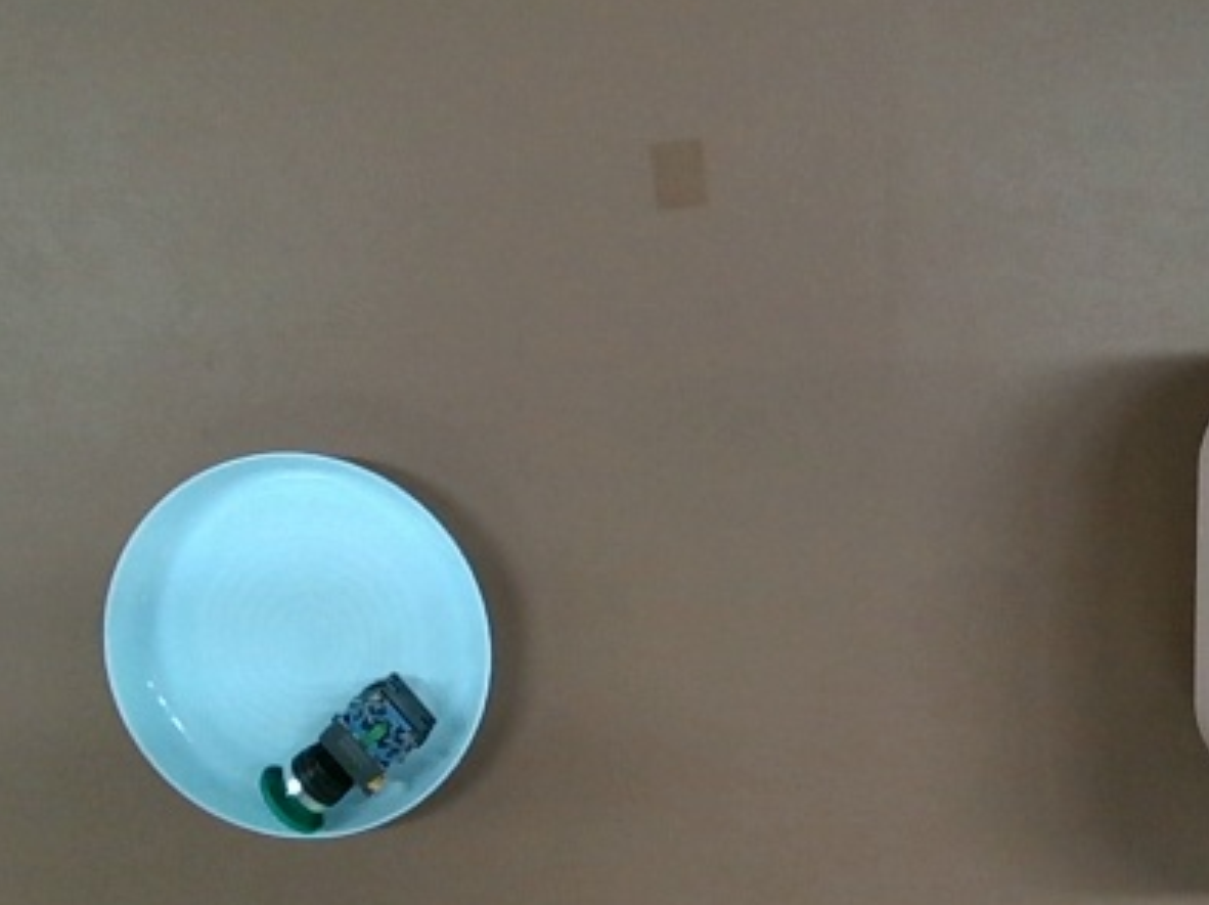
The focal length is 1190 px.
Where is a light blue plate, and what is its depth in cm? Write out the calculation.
Location: (222, 630)
Edge pixels: (102, 647), (492, 647)
Size in pixels = 492 − 102 = 390 px
Physical size ≈ 18.6 cm
Distance = focal length × physical size ÷ size in pixels = 1190 × 18.6 ÷ 390 = 56.8 cm
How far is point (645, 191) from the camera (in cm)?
53.7
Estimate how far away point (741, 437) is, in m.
0.550
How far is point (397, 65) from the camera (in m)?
0.535
